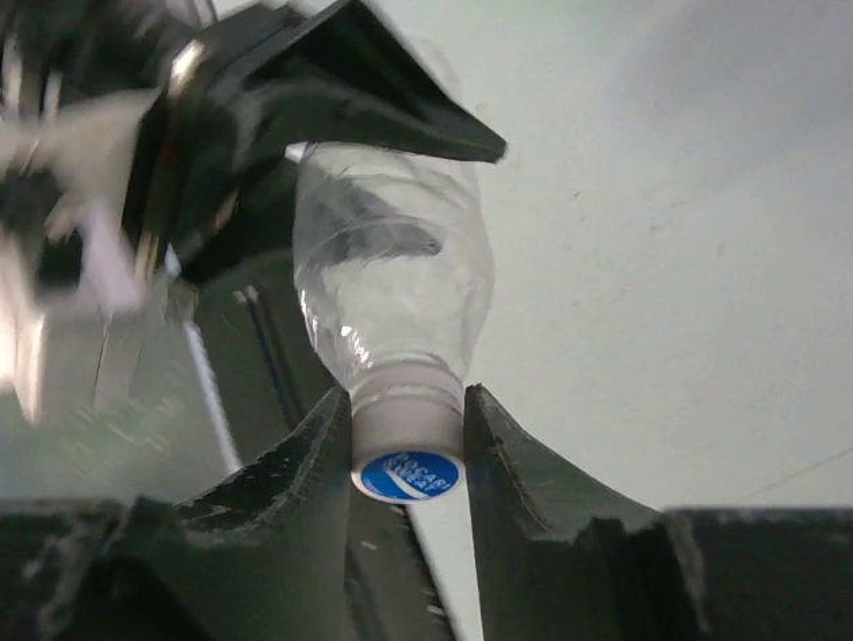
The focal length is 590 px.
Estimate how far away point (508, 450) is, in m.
0.098
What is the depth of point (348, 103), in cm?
17.5
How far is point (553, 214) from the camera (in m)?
0.366
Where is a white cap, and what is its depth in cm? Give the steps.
Position in the image: (409, 399)
Edge pixels: (408, 363), (408, 502)
Size in the image = 502 - 363 = 139 px
Actual size ≈ 3.2 cm
Depth = focal length × actual size / size in the image = 590 × 3.2 / 139 = 13.6 cm
